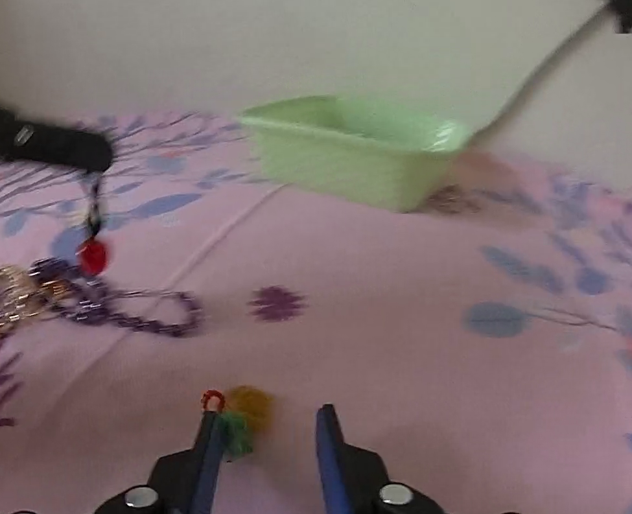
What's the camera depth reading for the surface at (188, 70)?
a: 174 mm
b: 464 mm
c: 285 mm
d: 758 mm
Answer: b
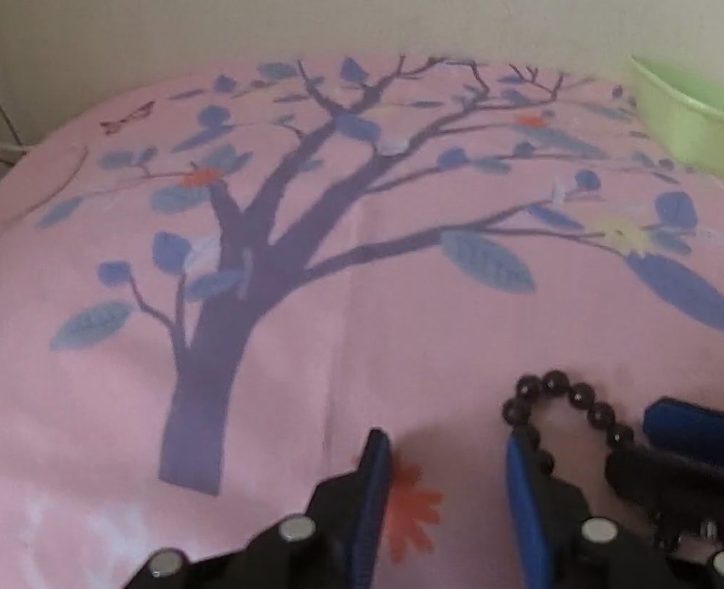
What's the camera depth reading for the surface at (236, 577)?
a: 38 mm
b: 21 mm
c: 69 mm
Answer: c
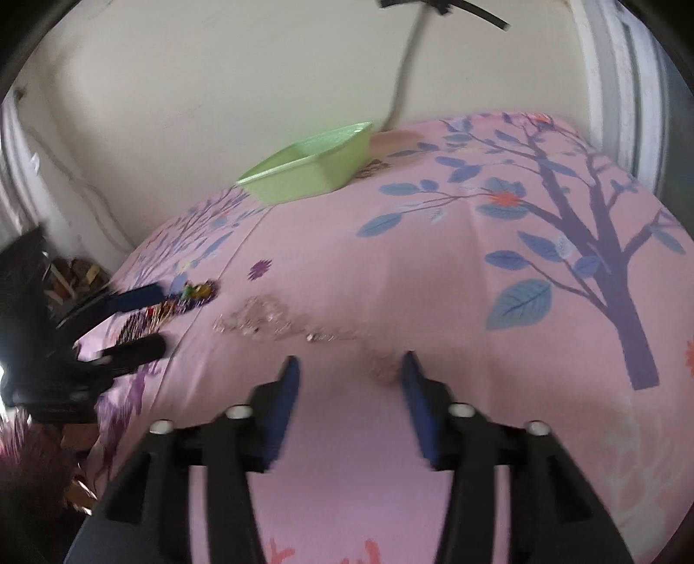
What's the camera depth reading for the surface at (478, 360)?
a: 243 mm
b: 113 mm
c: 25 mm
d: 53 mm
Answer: b
